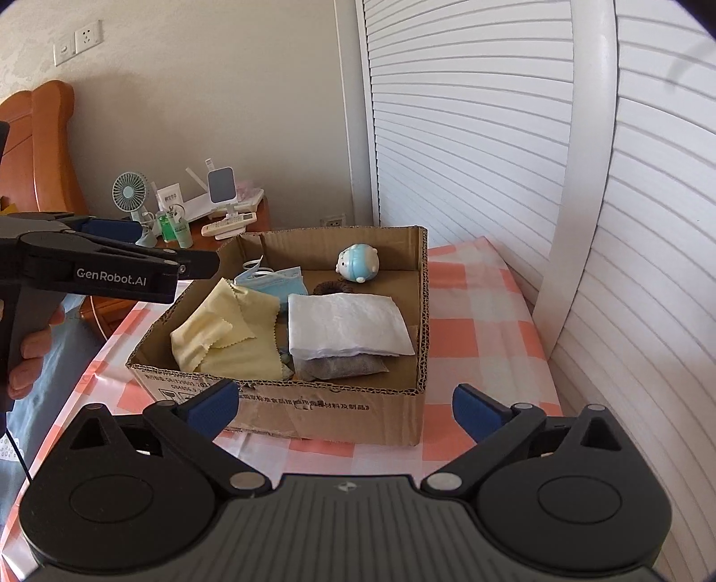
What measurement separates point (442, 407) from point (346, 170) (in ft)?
2.875

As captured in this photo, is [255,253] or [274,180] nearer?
[255,253]

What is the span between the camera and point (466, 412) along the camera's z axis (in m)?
0.121

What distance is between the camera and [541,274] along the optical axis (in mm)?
382

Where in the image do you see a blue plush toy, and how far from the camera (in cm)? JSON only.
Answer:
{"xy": [358, 264], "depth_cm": 38.1}

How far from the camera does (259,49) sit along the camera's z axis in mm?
689

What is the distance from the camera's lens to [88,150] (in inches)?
27.09

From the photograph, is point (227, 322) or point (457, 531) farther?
point (227, 322)

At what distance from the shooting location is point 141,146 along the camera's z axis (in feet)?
2.463

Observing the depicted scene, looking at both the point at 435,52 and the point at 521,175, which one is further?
the point at 435,52

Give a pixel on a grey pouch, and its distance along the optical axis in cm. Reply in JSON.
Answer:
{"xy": [340, 367], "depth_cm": 28.7}

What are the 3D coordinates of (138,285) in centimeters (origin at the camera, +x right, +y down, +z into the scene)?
(-9.8, -1.0, 13.6)

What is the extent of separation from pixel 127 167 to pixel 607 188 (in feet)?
3.557

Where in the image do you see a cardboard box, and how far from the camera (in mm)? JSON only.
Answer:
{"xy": [313, 412], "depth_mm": 229}

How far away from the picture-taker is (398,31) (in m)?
0.519

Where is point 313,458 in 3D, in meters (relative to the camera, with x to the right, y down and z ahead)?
(-0.027, 0.122, 0.251)

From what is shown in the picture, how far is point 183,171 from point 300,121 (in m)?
0.371

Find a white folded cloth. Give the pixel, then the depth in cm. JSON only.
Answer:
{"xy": [345, 323], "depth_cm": 31.7}

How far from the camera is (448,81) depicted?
1.450ft

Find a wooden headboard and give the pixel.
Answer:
(36, 148)

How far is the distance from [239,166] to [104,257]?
88.5cm

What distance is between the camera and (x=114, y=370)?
1.133ft

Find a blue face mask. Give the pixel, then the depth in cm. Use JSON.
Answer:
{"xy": [278, 280], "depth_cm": 36.6}
